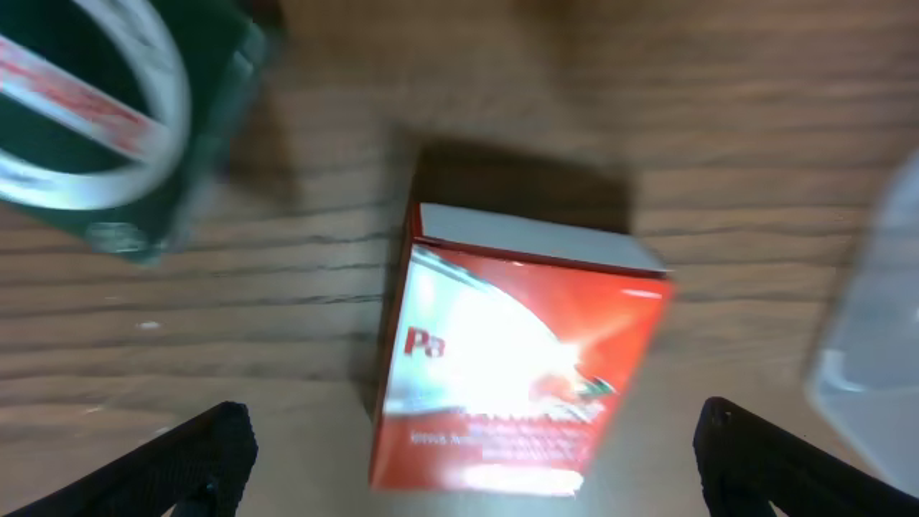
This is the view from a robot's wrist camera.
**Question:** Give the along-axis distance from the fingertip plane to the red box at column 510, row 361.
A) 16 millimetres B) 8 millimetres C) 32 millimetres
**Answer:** C

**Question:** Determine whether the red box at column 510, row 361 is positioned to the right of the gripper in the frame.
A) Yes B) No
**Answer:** A

